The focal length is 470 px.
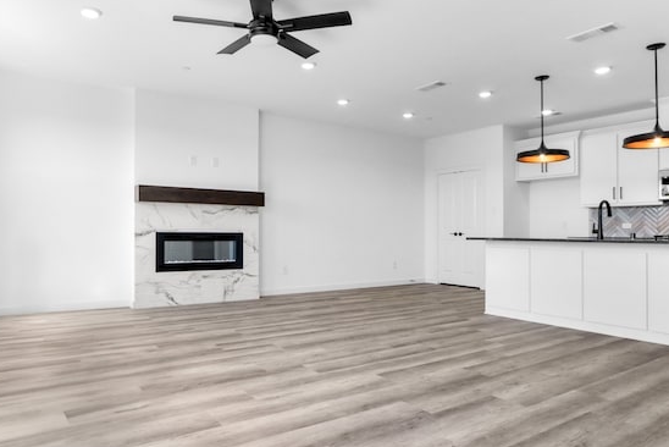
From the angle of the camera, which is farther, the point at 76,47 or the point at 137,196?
the point at 137,196

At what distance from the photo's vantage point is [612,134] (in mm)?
7083

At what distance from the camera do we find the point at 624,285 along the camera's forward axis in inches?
186

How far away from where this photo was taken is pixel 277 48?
468 cm

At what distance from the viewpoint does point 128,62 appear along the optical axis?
507 centimetres

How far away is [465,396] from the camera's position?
292cm

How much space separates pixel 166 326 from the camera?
4.91m

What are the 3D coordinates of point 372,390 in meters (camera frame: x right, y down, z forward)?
(0.24, 1.05, 3.02)

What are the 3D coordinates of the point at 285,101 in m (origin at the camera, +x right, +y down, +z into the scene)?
(-0.71, -1.75, 6.74)

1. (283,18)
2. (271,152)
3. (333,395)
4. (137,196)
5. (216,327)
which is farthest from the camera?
(271,152)

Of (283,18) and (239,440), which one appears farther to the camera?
(283,18)

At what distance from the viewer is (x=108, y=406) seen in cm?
268

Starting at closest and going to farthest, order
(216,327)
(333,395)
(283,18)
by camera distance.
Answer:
(333,395), (283,18), (216,327)

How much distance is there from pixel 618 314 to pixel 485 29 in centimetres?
301

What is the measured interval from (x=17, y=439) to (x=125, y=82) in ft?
15.3

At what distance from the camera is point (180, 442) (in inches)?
87.1

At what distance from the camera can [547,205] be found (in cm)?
826

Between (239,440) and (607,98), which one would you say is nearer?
(239,440)

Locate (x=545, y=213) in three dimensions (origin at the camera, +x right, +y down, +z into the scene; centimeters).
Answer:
(361, -18, 830)

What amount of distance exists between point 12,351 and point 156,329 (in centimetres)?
127

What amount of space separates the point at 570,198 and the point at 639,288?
11.8 ft

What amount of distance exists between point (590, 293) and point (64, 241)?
6.04 metres

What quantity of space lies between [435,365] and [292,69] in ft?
11.6
